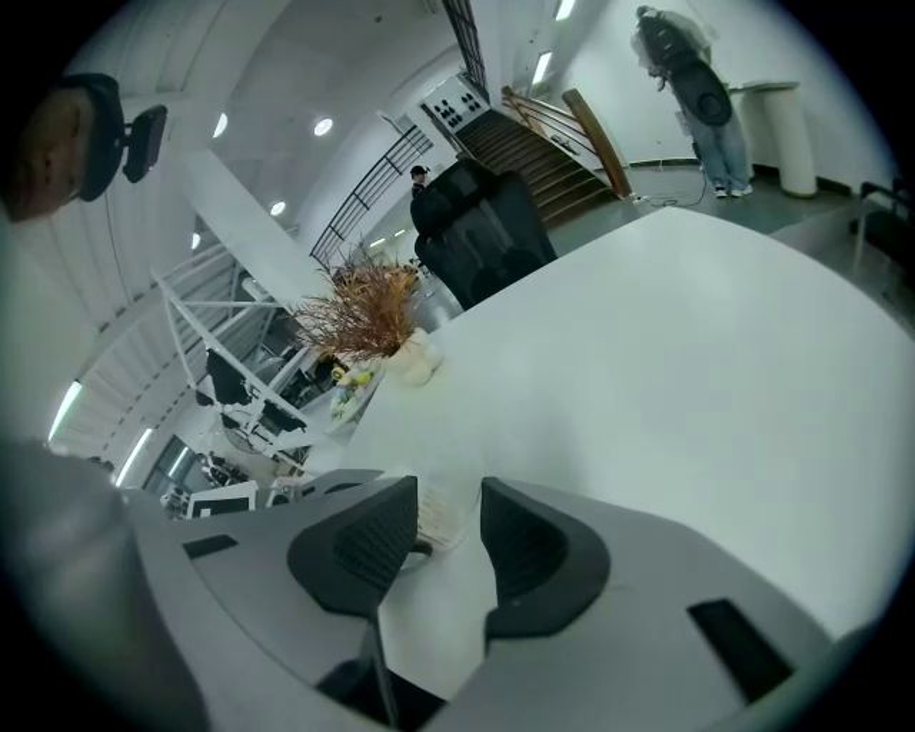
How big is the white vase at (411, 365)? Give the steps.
True size: about 8.3 cm
Edges: (400, 377), (432, 344)
Size in pixels = sqrt((432 - 400)^2 + (377 - 344)^2) = 46 px
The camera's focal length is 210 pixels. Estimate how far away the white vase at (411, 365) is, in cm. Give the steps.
Distance from the camera = focal length * true size / size in pixels = 210 * 8.3 / 46 = 37.9 cm
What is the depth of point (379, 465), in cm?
32.4
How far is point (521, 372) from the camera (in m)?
0.267
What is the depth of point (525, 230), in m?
0.687
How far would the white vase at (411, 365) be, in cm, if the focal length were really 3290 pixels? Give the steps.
Distance from the camera = focal length * true size / size in pixels = 3290 * 8.3 / 46 = 593.6 cm
